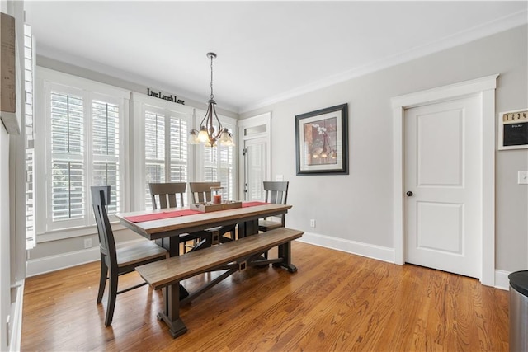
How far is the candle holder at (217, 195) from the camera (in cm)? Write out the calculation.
Opposite edges: (216, 186), (217, 204)
Real size ≈ 21.1 cm
Apparent size = √((217 - 216)² + (204 - 186)²) = 18 px
Focal length ≈ 220 px
Distance from the camera = focal length × real size / apparent size = 220 × 21.1 / 18 = 257.9 cm
